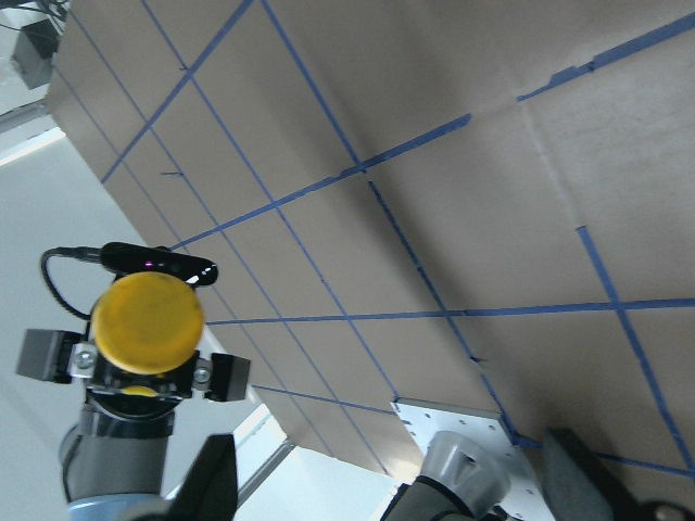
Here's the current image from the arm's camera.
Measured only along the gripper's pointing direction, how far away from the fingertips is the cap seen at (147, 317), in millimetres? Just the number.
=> 103
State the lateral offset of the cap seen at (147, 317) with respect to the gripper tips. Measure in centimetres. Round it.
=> left by 12
